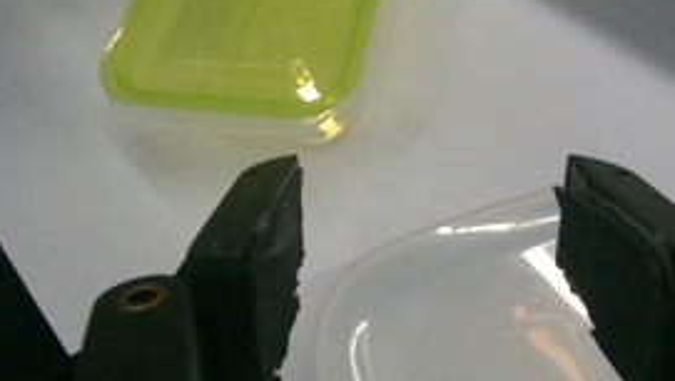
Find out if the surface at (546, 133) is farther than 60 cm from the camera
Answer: No
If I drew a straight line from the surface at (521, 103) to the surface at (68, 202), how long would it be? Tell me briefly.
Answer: Somewhere around 21.6 cm.
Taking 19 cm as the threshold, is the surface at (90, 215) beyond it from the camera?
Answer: Yes
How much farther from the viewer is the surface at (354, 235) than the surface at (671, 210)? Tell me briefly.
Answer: Approximately 15.1 cm.
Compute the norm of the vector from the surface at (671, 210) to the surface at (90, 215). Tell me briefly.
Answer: I'd say 24.4 cm.
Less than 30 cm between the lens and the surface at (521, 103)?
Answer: Yes
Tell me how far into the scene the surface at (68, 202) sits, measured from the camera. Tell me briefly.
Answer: The surface at (68, 202) sits about 26.5 cm away.
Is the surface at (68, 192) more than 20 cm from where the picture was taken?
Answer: Yes
